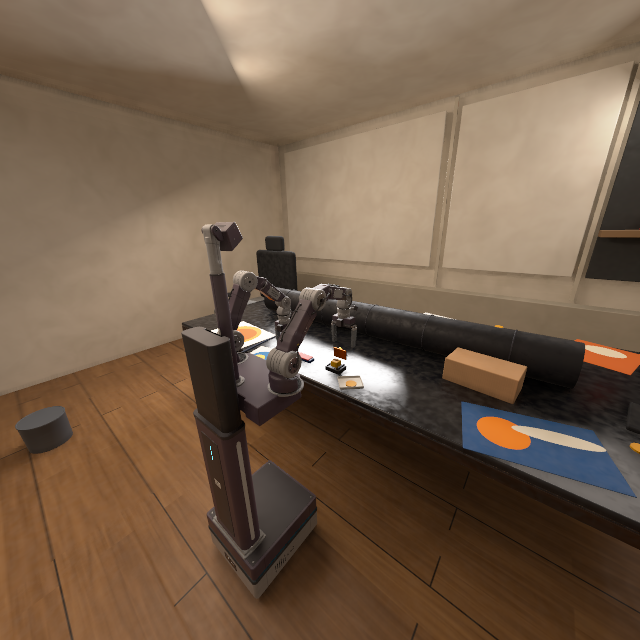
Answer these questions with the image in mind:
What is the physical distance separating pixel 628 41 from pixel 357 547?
14.129 ft

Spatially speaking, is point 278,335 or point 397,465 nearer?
point 278,335

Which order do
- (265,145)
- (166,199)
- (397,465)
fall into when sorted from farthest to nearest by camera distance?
(265,145) > (166,199) > (397,465)

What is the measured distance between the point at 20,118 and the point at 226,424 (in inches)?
149.92

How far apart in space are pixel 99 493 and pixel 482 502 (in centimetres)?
245.0

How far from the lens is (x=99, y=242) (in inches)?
126.65

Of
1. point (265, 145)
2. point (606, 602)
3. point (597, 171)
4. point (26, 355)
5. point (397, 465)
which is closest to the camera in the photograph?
point (606, 602)

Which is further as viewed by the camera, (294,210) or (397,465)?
(294,210)

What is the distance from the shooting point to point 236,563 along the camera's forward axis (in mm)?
1243

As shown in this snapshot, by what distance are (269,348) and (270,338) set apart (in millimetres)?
172

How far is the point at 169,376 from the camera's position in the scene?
10.266 feet

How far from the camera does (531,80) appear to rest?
8.733 ft

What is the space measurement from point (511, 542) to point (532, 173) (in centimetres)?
325.1

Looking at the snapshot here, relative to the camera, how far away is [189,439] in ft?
7.176

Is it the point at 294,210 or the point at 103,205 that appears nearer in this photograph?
the point at 103,205

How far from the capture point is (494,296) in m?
3.177

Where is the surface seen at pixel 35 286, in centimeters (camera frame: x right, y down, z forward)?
(-306.6, -36.1, 287.9)

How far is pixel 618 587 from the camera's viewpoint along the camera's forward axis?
4.094 feet

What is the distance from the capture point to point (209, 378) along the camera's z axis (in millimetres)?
942

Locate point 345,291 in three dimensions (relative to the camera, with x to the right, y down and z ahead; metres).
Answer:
(0.123, -0.138, 1.291)

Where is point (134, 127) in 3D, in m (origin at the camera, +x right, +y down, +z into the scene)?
(-2.263, -2.349, 3.259)

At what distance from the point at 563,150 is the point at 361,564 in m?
3.806

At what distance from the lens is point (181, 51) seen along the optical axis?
2.196m
